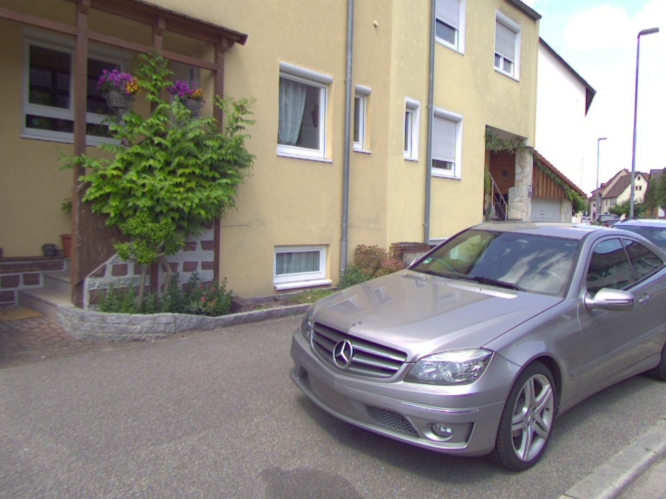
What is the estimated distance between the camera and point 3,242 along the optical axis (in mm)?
6469

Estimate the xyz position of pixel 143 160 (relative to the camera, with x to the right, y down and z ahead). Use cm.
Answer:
(-211, -96, 579)

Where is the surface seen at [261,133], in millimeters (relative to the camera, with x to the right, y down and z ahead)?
(-1043, -1623, 7505)

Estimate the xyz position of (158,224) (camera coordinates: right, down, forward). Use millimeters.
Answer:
(-1921, -267, 5772)

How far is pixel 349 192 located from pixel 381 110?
1.68 meters

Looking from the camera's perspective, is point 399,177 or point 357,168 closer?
point 357,168

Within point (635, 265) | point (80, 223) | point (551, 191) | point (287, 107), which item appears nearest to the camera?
point (635, 265)

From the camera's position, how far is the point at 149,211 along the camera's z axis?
19.3 feet

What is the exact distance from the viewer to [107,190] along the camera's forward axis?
218 inches

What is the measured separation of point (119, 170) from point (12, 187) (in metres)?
1.93

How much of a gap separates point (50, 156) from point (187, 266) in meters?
2.32

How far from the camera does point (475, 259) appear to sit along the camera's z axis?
17.3ft

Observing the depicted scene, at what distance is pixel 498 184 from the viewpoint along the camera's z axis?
1563cm

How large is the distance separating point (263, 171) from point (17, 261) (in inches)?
130

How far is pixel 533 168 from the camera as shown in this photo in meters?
14.7

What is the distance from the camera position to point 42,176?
675cm

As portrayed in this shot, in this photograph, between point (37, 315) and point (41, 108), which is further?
point (41, 108)

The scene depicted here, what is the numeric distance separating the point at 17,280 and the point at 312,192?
4179mm

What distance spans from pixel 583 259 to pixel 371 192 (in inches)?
228

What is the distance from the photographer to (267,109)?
24.7 feet

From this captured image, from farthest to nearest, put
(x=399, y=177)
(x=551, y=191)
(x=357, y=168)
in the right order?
(x=551, y=191)
(x=399, y=177)
(x=357, y=168)

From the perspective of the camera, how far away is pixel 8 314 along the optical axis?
5794 millimetres

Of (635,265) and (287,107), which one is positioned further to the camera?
(287,107)
